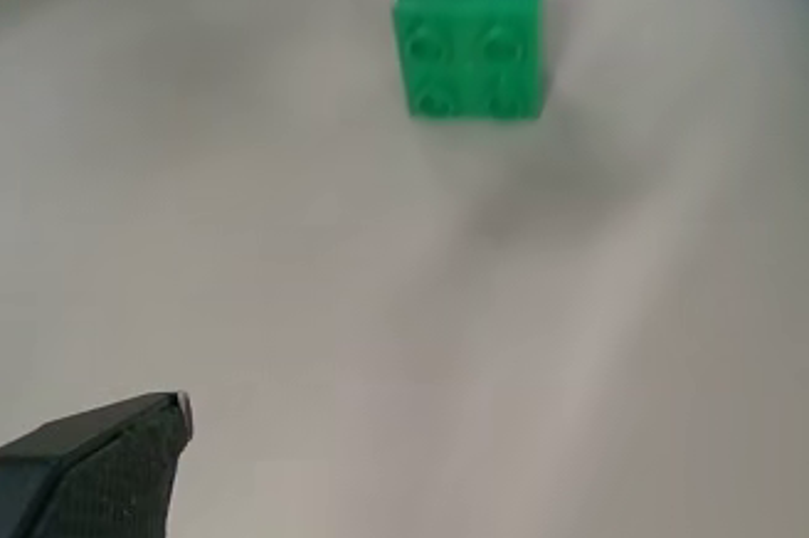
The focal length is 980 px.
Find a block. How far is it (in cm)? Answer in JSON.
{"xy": [472, 35], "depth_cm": 21.3}
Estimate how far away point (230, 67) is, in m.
0.26
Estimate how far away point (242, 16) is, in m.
0.27
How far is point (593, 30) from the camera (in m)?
0.25
